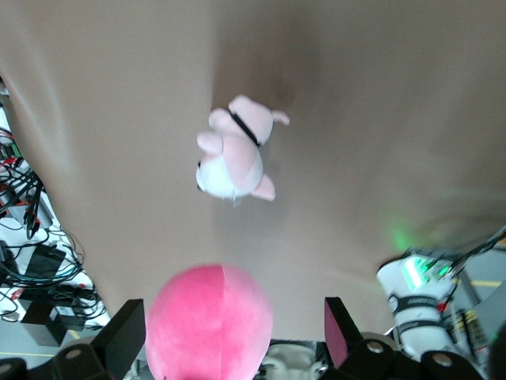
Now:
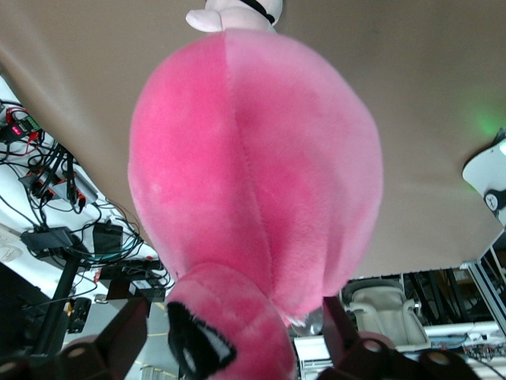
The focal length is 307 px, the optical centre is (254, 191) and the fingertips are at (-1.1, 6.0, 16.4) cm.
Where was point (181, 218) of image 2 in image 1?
[183, 357]
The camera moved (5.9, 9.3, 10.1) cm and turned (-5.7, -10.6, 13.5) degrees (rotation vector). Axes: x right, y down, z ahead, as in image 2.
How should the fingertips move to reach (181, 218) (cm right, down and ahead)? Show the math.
In image 1: (183, 357)
Lens distortion: small
With the camera's turn undone = (183, 357) rotated by (5.7, 10.6, -13.5) degrees = (277, 322)
Shift in y = 322 - 218 = 104 px
Pixels from centre = 322 - 191 = 131 px
Depth = (focal length × move down - pixels from centre × move ahead) / shift = (307 × 9.3 - 131 × 10.1) / 104 = (2855.1 - 1323.1) / 104 = 1532 / 104 = 14.7 cm
Right of the camera = (x - centre x) × depth / focal length = (181 - 254) × 14.7 / 307 = -3.5 cm
Down from the camera = (y - centre y) × depth / focal length = (218 - 191) × 14.7 / 307 = 1.3 cm
From the fingertips = (right, down, depth) - fingertips = (-3.5, 1.3, 14.7) - (-1.1, 6.0, 16.4) = (-2.4, -4.7, -1.7) cm
Is that point where the fingertips would close? no
